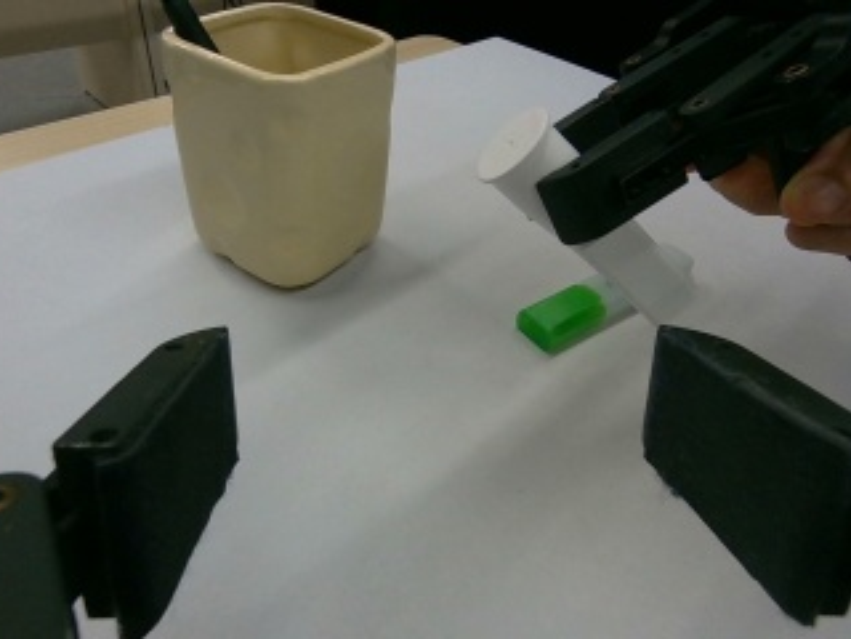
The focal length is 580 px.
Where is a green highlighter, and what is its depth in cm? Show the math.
Pixel: (586, 307)
Endpoints: (561, 290), (585, 338)
Size in pixels = √((585 - 561)² + (338 - 290)²) = 54 px
Actual size ≈ 2.7 cm
Depth = focal length × actual size / size in pixels = 580 × 2.7 / 54 = 29.0 cm
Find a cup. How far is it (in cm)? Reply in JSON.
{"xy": [285, 99], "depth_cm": 23.7}
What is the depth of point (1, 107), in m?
1.897
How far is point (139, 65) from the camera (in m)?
1.498
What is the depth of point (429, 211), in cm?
37.8
